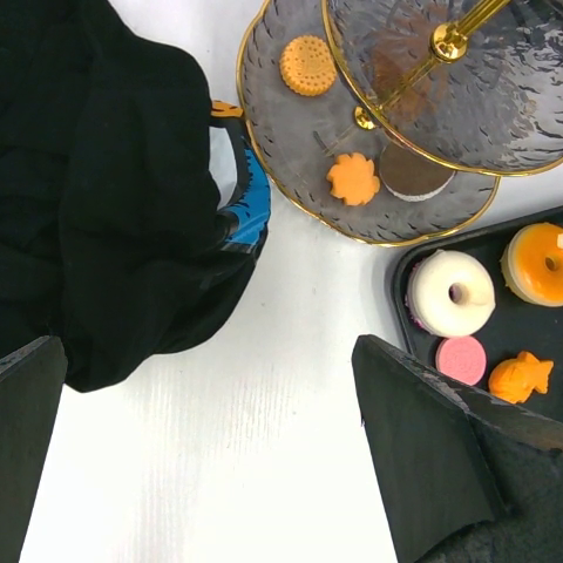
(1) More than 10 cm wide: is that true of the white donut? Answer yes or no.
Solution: No.
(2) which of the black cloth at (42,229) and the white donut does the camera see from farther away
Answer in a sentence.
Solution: Of the two, the black cloth at (42,229) and the white donut, the farther is the white donut.
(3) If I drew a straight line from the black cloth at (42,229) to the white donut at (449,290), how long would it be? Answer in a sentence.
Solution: The direct distance between the black cloth at (42,229) and the white donut at (449,290) works out to 31.4 cm.
